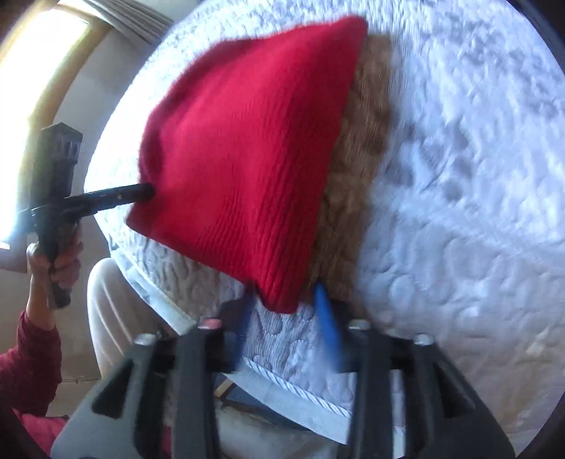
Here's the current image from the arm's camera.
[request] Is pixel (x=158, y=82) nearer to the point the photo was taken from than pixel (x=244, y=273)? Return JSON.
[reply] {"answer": false}
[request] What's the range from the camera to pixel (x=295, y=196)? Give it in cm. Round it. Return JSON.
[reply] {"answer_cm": 12}
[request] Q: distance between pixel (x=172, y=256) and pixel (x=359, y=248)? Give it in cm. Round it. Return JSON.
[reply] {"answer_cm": 18}
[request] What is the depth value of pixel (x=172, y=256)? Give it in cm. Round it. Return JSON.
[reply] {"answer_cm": 20}
